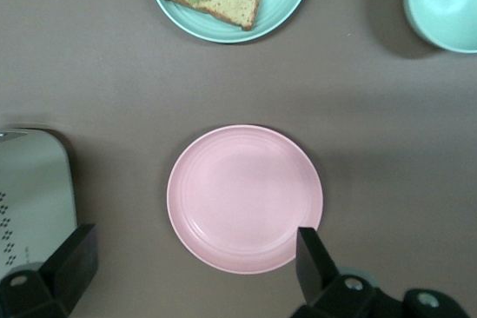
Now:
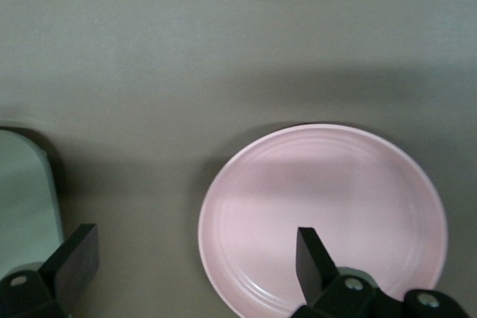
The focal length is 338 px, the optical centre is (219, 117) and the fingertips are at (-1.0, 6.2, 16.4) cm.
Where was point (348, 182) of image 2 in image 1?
[264, 164]
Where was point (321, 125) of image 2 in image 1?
[245, 126]
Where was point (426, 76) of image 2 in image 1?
[310, 95]
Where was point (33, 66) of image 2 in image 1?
[57, 87]
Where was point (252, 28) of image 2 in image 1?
[201, 64]
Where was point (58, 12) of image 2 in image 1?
[75, 51]
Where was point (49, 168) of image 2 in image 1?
[67, 158]
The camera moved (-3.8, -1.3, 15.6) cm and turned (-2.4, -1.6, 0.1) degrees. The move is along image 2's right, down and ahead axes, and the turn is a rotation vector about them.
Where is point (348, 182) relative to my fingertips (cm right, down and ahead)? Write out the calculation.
In image 1: (264, 164)
Lens distortion: small
With the camera's turn undone = (264, 164) rotated by (2.4, 1.6, -0.1) degrees = (273, 150)
Disparity in x = 273 − 348 = -75 px
Pixels from centre = 273 − 219 = 54 px
Depth = (focal length × move right − pixels from centre × move ahead) ÷ disparity = (338 × (-3.8) − 54 × 15.6) ÷ (-75) = (-1284.4 − 842.4) ÷ (-75) = -2126.8 ÷ (-75) = 28.4 cm
Right of the camera = (x − centre x) × depth ÷ focal length = (348 − 219) × 28.4 ÷ 338 = 10.8 cm
Down from the camera = (y − centre y) × depth ÷ focal length = (182 − 117) × 28.4 ÷ 338 = 5.5 cm
From the fingertips = (right, down, depth) − fingertips = (10.8, 5.5, 28.4) − (-1.0, 6.2, 16.4) = (11.8, -0.7, 12.0) cm
Would the fingertips close on that exact spot? no
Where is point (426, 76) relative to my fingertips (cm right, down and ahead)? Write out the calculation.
In image 1: (310, 95)
Lens distortion: small
With the camera's turn undone = (310, 95) rotated by (2.4, 1.6, -0.1) degrees = (321, 80)
Disparity in x = 321 − 426 = -105 px
Pixels from centre = 321 − 219 = 102 px
Depth = (focal length × move right − pixels from centre × move ahead) ÷ disparity = (338 × (-3.8) − 102 × 15.6) ÷ (-105) = (-1284.4 − 1591.2) ÷ (-105) = -2875.6 ÷ (-105) = 27.4 cm
Right of the camera ≈ 17.0 cm
Down from the camera ≈ -3.4 cm
From the fingertips = (right, down, depth) − fingertips = (17.0, -3.4, 27.4) − (-1.0, 6.2, 16.4) = (18.0, -9.6, 11.0) cm
Would the fingertips close on that exact spot? no
